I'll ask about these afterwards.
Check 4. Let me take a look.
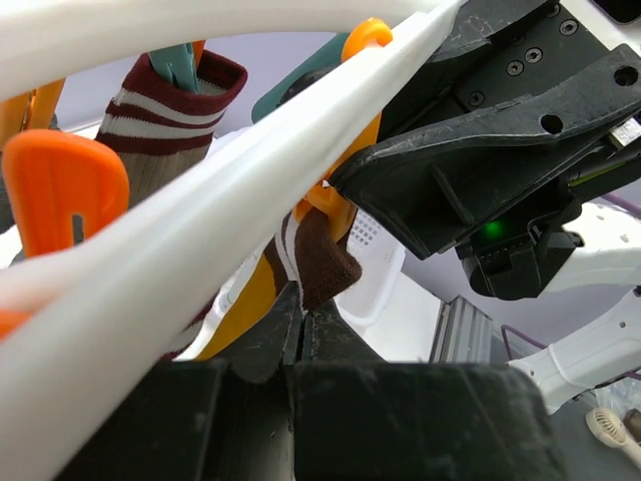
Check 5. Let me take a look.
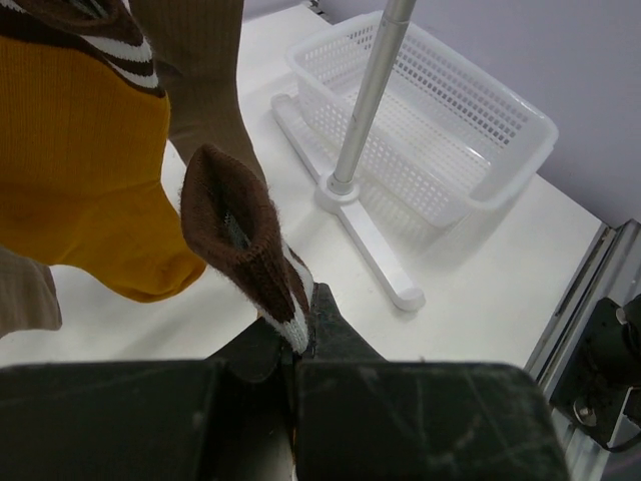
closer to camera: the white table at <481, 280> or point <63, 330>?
Weighing the white table at <481, 280> against point <63, 330> for camera distance, the nearer is point <63, 330>.
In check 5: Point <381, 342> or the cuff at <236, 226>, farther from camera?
Looking at point <381, 342> and the cuff at <236, 226>, the one further back is point <381, 342>.
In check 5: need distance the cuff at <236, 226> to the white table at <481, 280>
Between the cuff at <236, 226> and the white table at <481, 280>, the distance is 481 millimeters.
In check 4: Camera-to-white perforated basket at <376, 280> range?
The white perforated basket at <376, 280> is at a depth of 622 millimeters.
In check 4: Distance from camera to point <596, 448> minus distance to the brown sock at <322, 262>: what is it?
The front-to-back separation from the brown sock at <322, 262> back to point <596, 448> is 622 millimeters.
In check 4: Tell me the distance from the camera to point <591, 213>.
By my estimate, point <591, 213> is 295 millimeters from the camera.
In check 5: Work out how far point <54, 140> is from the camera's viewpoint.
Point <54, 140> appears at a camera distance of 184 millimeters.
